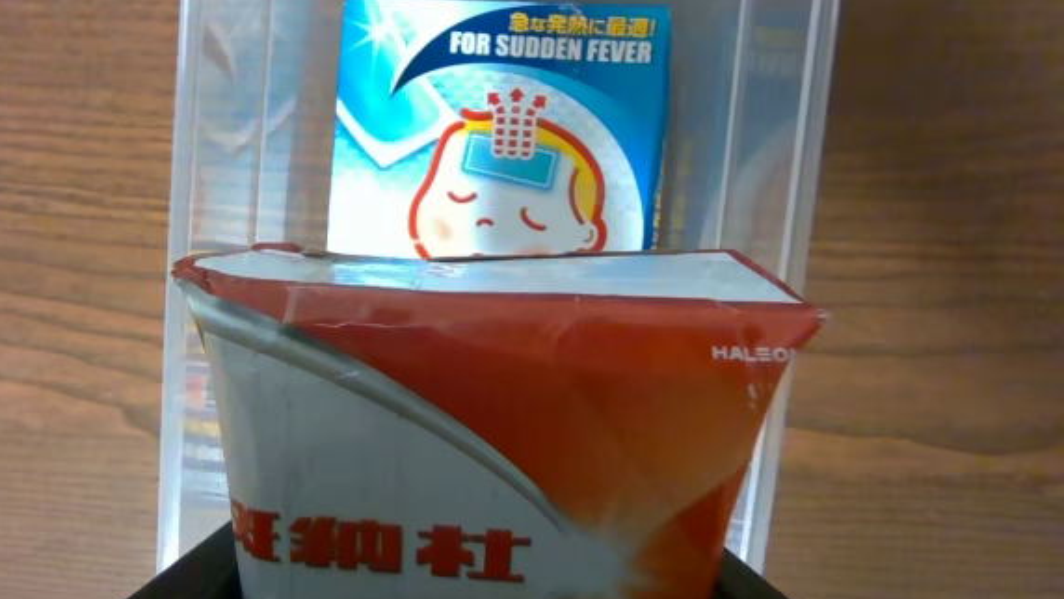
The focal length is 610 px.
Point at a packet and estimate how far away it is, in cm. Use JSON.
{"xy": [492, 412], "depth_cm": 6.1}
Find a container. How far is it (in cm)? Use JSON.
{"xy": [265, 134], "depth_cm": 22.3}
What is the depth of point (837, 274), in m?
0.217
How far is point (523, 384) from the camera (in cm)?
6.1
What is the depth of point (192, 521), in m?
0.240
